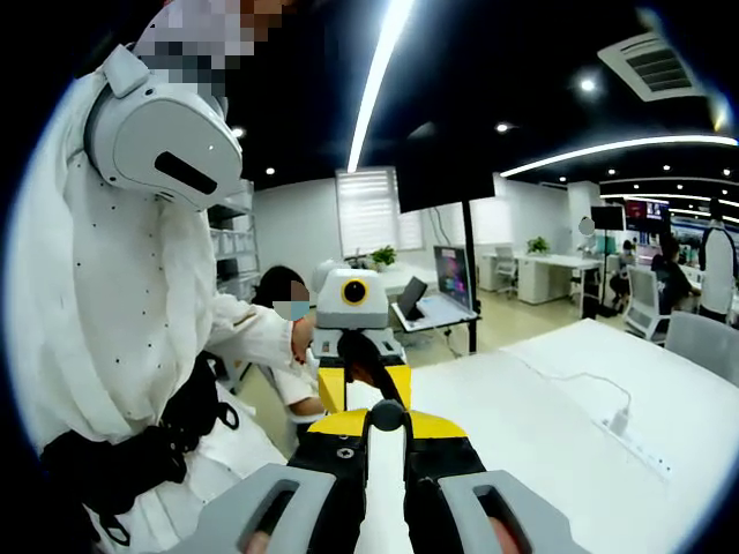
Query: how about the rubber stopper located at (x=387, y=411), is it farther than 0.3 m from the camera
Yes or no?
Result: No
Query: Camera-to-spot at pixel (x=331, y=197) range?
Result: 4.12 m
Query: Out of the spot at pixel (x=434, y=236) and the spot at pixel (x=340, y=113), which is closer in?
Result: The spot at pixel (x=340, y=113)
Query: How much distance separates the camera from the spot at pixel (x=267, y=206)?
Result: 3.89 m
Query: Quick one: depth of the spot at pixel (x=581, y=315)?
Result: 2.71 m
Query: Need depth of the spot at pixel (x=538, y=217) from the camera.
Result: 4.69 m
